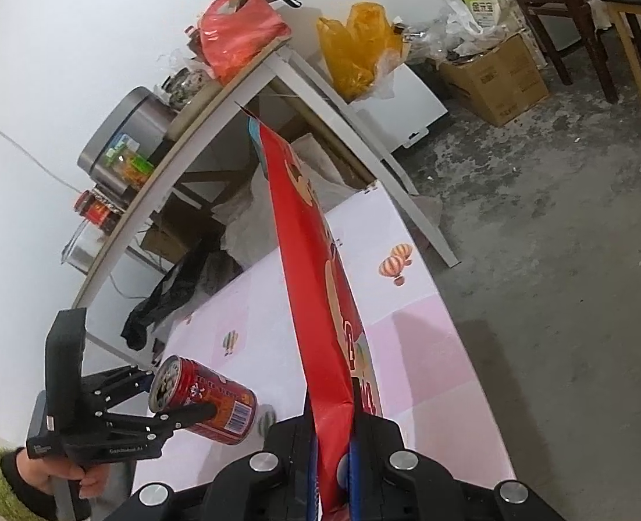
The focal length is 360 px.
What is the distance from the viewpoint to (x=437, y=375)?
241 mm

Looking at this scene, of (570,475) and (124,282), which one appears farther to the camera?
(124,282)

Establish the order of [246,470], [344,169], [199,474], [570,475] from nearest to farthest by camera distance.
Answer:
[246,470]
[199,474]
[570,475]
[344,169]

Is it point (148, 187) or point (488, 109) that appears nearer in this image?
point (148, 187)

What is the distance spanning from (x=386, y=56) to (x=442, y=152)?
19.91 inches

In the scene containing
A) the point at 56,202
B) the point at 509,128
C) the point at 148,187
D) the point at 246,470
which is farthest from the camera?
the point at 56,202

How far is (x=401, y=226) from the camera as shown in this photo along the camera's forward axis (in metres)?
0.392

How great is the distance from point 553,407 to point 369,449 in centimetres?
65.7

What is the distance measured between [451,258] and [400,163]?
27.63 inches

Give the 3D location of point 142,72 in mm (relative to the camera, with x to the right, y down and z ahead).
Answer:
(-1010, -1112, 1673)

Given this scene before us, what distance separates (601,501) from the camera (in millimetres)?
345

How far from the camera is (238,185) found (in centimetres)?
159.1

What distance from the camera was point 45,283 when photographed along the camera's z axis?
4.937ft

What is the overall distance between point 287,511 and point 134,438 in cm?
22.6

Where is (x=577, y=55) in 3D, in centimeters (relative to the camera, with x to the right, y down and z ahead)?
(107.6, -93.1, 104.9)

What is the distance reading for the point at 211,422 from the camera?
11.07 inches

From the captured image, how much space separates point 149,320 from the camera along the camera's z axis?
3.838ft

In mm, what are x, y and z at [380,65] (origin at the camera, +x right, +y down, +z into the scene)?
(248, -851, 1372)

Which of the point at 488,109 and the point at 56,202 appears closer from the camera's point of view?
the point at 488,109

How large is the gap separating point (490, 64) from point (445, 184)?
1.583ft

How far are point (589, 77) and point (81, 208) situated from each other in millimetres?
1710

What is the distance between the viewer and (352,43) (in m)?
1.332

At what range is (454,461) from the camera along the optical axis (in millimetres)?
188
